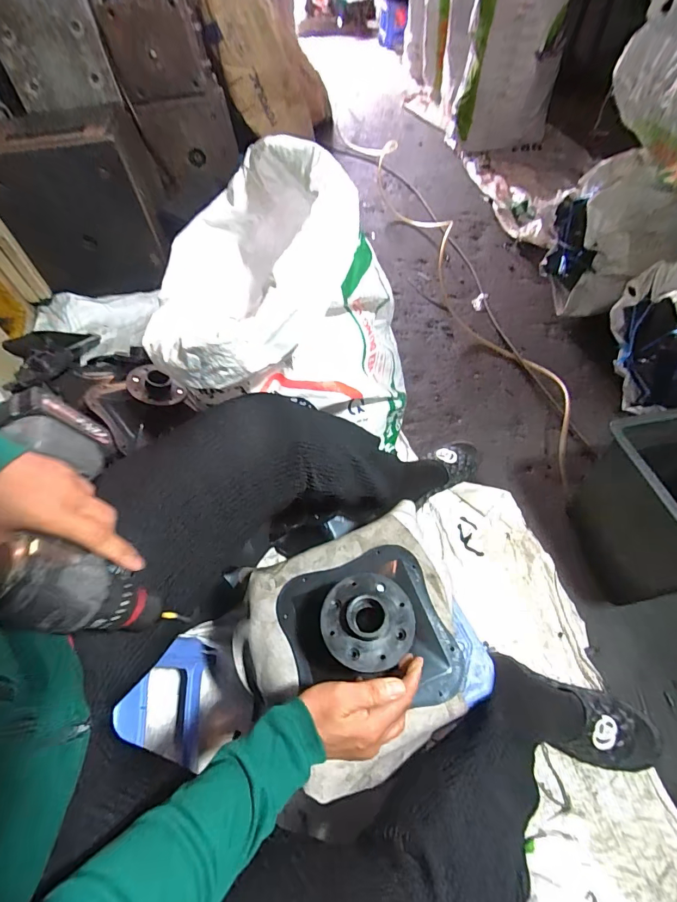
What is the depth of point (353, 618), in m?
0.40
